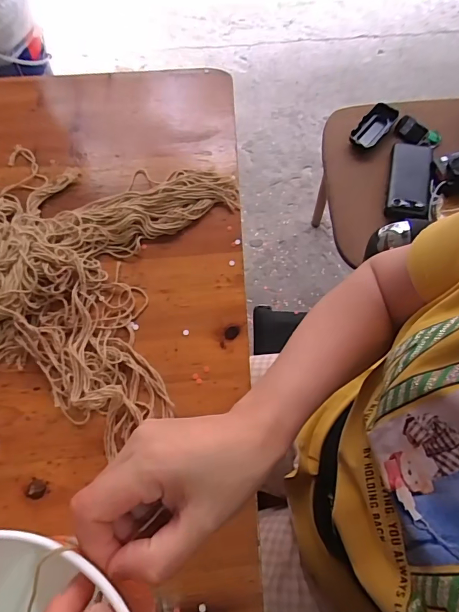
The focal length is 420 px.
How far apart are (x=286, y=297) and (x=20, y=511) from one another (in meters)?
0.876

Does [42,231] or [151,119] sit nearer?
[42,231]

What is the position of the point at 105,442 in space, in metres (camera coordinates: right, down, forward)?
(-0.104, 0.114, 0.351)

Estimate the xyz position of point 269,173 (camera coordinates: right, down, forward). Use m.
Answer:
(0.120, -0.401, 1.275)

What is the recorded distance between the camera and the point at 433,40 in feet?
4.749

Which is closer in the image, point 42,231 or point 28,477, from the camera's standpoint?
point 28,477

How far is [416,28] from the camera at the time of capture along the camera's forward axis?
1.481 metres

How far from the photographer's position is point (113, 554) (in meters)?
0.215

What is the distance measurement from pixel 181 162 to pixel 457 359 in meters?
0.336

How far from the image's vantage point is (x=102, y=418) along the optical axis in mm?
360

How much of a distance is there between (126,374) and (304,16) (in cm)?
162.3

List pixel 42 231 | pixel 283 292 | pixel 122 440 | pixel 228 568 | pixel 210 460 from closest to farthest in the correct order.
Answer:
pixel 210 460, pixel 228 568, pixel 122 440, pixel 42 231, pixel 283 292

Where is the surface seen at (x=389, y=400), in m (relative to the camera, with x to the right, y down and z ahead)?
(0.109, 0.065, 0.286)

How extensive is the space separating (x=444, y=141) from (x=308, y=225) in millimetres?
416

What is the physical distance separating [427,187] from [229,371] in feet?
1.905

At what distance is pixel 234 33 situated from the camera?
4.893 ft

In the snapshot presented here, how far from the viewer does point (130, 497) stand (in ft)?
0.698

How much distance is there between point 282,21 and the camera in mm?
1490

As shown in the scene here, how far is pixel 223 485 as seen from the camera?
23.3 cm

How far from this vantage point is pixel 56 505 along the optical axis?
33.5 cm

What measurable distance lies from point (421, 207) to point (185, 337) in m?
0.554

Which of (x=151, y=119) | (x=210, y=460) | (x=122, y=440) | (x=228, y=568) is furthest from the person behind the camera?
(x=151, y=119)

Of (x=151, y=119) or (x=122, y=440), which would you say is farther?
(x=151, y=119)
